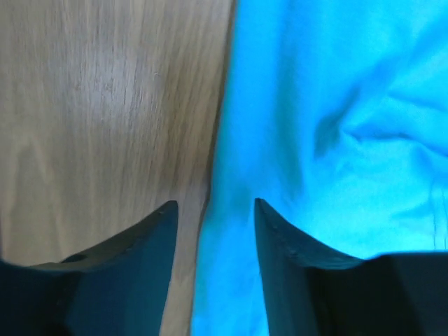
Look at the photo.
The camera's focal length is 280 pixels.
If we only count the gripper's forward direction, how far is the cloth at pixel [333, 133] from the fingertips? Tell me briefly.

3.8 cm ahead.

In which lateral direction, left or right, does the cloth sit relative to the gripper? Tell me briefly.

Right, that's it.

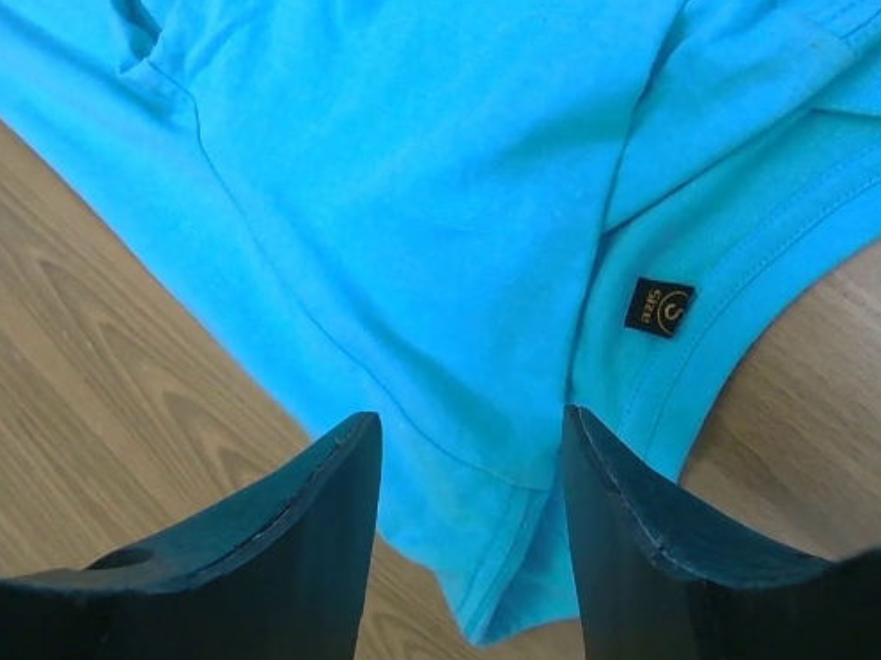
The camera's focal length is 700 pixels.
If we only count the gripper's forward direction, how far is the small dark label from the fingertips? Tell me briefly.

5.7 cm ahead.

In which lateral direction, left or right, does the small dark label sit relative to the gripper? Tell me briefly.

Right, that's it.

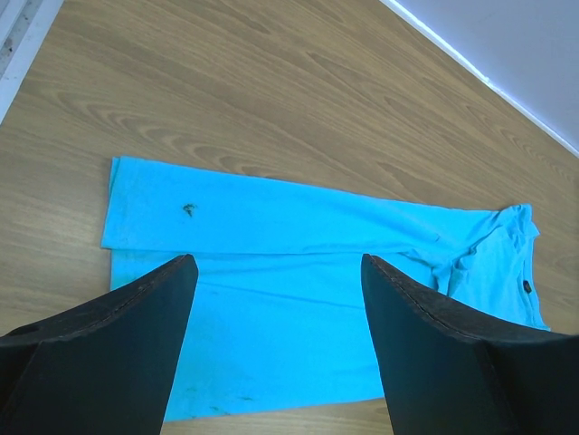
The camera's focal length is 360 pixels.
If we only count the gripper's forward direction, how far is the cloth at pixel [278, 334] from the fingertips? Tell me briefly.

5.5 cm ahead.

